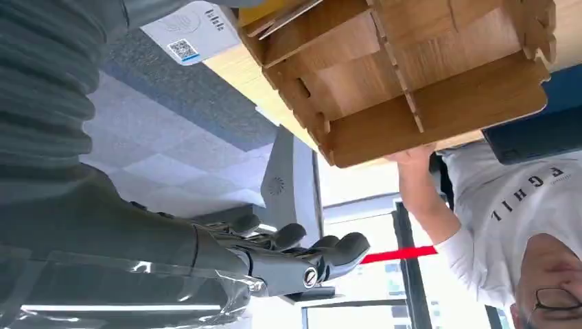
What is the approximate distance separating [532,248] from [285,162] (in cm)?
89.4

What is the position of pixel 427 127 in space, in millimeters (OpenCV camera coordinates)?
(131, -38, 285)

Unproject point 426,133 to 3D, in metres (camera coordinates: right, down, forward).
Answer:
(0.129, -0.031, 0.283)

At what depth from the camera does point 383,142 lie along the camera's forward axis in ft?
1.003

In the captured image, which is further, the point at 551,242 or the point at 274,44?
the point at 551,242

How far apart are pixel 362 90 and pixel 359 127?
0.041 meters

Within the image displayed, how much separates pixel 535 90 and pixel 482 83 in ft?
0.131

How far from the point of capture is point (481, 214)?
2.641ft

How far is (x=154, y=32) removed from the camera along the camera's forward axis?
0.935 ft

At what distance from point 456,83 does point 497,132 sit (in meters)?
0.178

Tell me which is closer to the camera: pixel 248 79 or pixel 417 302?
pixel 248 79

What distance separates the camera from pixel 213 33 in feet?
0.955

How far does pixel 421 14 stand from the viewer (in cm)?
24.0

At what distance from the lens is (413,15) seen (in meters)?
0.242

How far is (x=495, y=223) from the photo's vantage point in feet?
2.551

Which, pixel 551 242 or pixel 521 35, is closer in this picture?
pixel 521 35

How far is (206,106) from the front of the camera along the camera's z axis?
1762 millimetres

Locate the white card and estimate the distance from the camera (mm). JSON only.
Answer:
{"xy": [185, 31], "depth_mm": 286}
